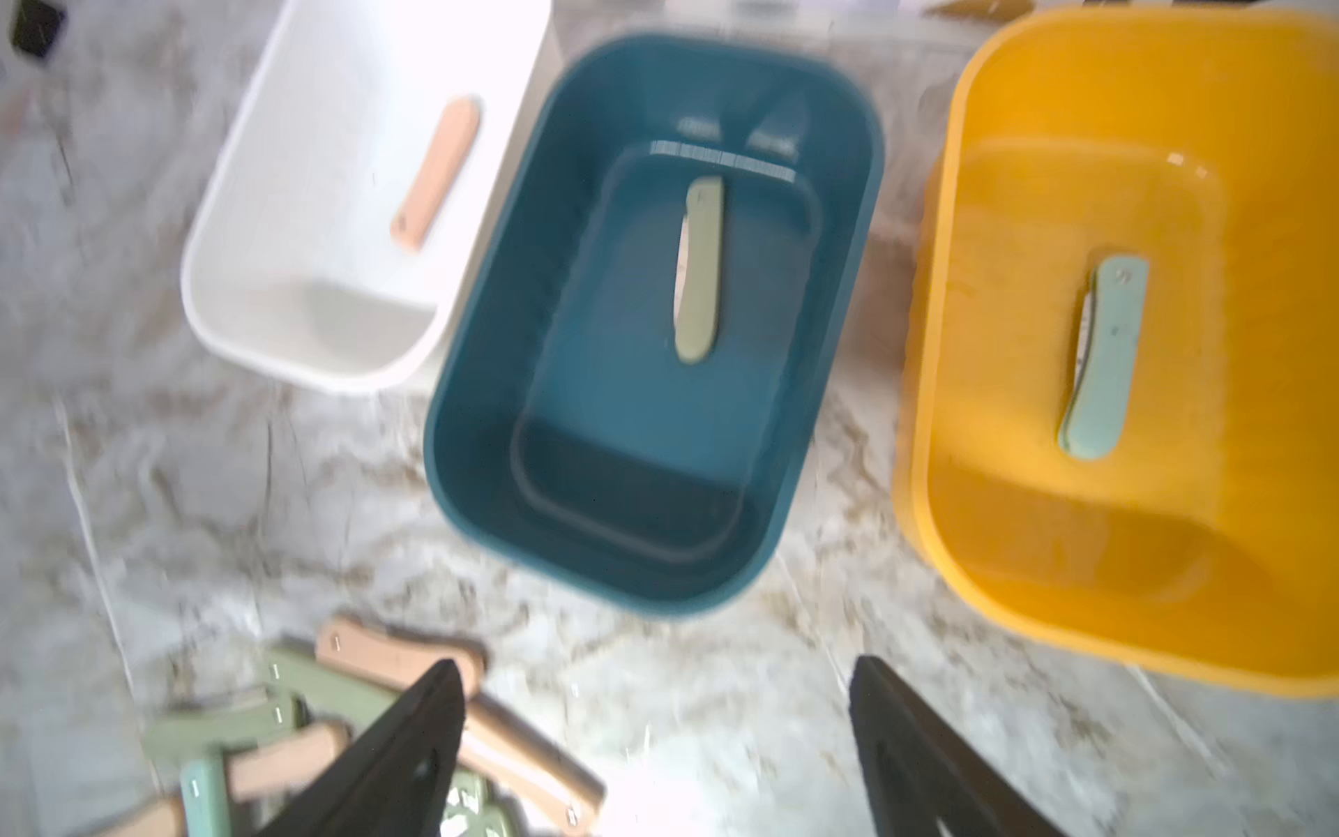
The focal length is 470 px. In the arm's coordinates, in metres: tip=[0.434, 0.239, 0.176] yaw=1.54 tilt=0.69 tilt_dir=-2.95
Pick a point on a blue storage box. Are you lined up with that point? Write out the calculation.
Blue storage box: pixel (616, 463)
Spot straight below the gripper: (702, 607)
Offset right in the image ≈ -0.053 m
Offset up in the image ≈ 0.060 m
Image right, in the arm's axes = (cos(yaw), sin(yaw)) = (cos(1.54), sin(1.54)) = (0.031, 1.000)
Image up, in the arm's axes = (-sin(yaw), cos(yaw)) = (-1.000, 0.031)
Move = offset right * image right + offset up * image up = -0.053 * (0.031, 1.000) + 0.060 * (-1.000, 0.031) = (-0.062, -0.051) m
Target = tip + move = (0.434, 0.239) + (-0.062, -0.051) = (0.372, 0.188) m
Distance to move = sqrt((-0.062)^2 + (-0.051)^2) = 0.080 m
Lined up (within 0.02 m)? 0.080 >= 0.02, so no
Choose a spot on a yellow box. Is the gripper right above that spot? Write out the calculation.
Yellow box: pixel (1146, 129)
Spot straight below the gripper: (702, 607)
Offset right in the image ≈ 0.220 m
Offset up in the image ≈ 0.213 m
Image right, in the arm's axes = (cos(yaw), sin(yaw)) = (cos(1.54), sin(1.54)) = (0.031, 1.000)
Image up, in the arm's axes = (-sin(yaw), cos(yaw)) = (-1.000, 0.031)
Move = offset right * image right + offset up * image up = 0.220 * (0.031, 1.000) + 0.213 * (-1.000, 0.031) = (-0.206, 0.227) m
Target = tip + move = (0.434, 0.239) + (-0.206, 0.227) = (0.228, 0.466) m
Distance to move = sqrt((-0.206)^2 + 0.227^2) = 0.307 m
Lined up (within 0.02 m)? 0.307 >= 0.02, so no
